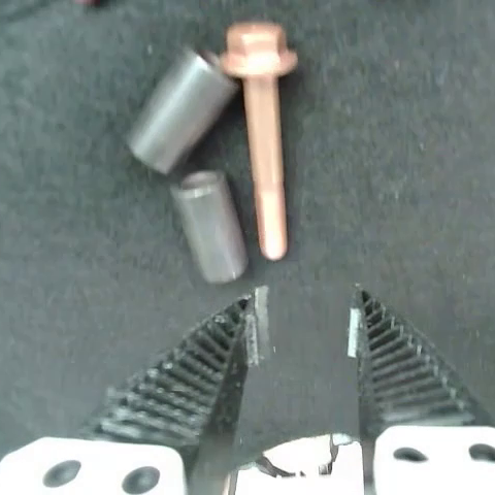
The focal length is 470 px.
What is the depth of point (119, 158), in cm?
14.5
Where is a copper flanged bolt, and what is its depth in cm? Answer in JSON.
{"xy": [258, 57], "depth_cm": 11.9}
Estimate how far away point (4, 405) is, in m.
0.212
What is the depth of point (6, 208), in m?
0.155
